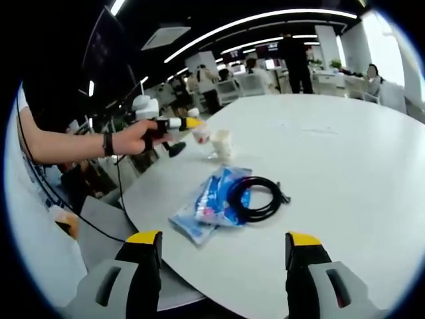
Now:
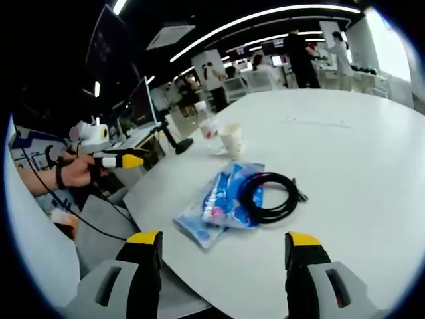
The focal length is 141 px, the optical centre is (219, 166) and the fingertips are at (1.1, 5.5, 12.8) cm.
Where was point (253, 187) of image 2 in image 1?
[241, 189]
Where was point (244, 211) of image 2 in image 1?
[233, 211]
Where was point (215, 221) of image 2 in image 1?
[207, 220]
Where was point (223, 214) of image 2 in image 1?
[214, 213]
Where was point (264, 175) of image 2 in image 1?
[251, 178]
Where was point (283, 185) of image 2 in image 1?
[268, 188]
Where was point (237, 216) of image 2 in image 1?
[226, 215]
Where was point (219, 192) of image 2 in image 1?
[210, 194]
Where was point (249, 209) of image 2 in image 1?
[237, 209]
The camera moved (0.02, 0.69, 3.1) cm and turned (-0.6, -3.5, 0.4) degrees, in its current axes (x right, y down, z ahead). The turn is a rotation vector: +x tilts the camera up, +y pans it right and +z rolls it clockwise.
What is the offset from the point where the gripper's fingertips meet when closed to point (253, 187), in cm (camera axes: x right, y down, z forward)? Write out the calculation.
Match in image 1: (241, 189)
Lens distortion: small
With the camera's turn undone = (241, 189) rotated by (0.6, 3.5, -0.4) degrees = (250, 188)
Shift in x = 250 - 253 = -3 px, too small to triangulate
Depth by eye ~ 27.0 cm
Right of the camera ~ 6.7 cm
Down from the camera ~ 4.0 cm
From the fingertips = (right, down, depth) - fingertips = (6.7, 4.0, 27.0) - (1.1, 5.5, 12.8) = (5.6, -1.5, 14.2) cm
Between the fingers? no
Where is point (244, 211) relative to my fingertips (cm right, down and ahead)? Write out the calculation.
Match in image 1: (233, 211)
Lens distortion: small
With the camera's turn undone = (233, 211) rotated by (0.6, 3.5, -0.4) degrees = (242, 210)
Shift in x = 242 - 244 = -2 px, too small to triangulate
Depth by eye ~ 23.8 cm
Right of the camera ~ 4.4 cm
Down from the camera ~ 7.8 cm
From the fingertips = (right, down, depth) - fingertips = (4.4, 7.8, 23.8) - (1.1, 5.5, 12.8) = (3.3, 2.3, 11.0) cm
Between the fingers? no
